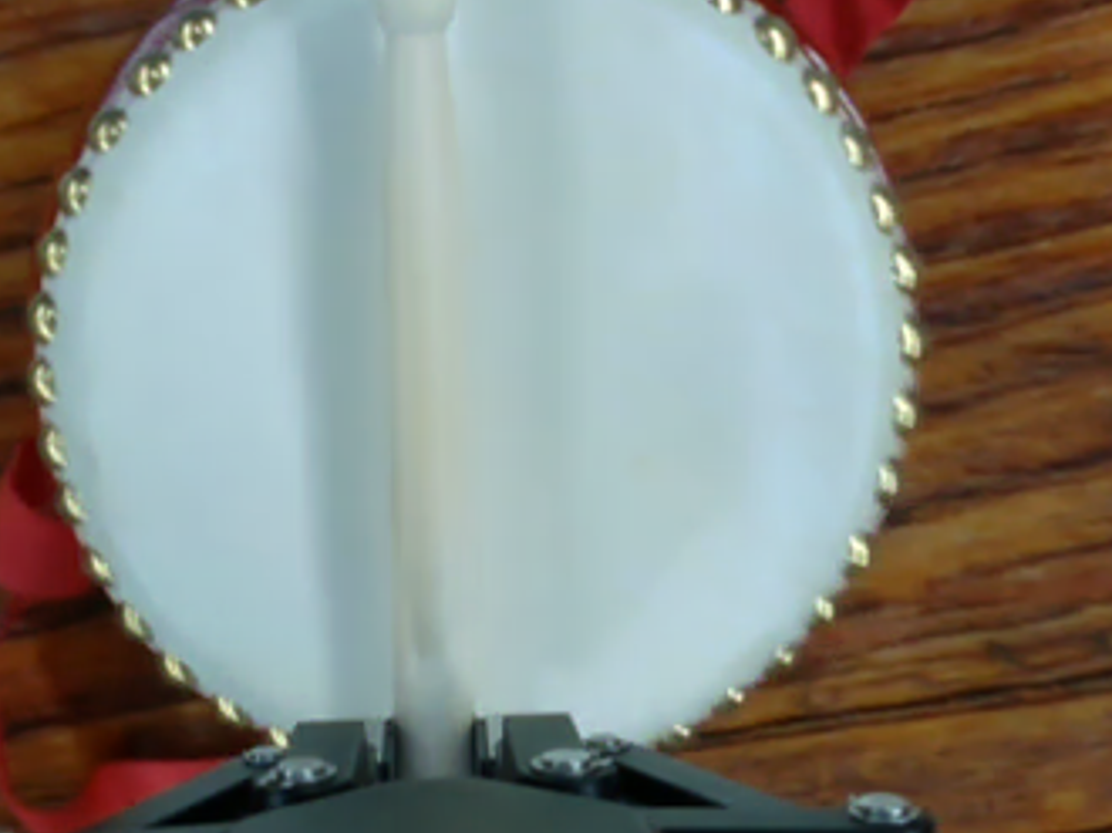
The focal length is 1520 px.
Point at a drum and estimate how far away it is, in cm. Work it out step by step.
Pixel: (668, 389)
Endpoints: (39, 296), (911, 321)
Span in the image = sqrt((911 - 39)**2 + (321 - 296)**2) = 872 px
Actual span ~ 16.0 cm
Depth = focal length * actual span / span in the image = 1520 * 16.0 / 872 = 27.9 cm
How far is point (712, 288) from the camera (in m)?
0.28
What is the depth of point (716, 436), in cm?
28.1
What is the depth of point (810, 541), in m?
0.29
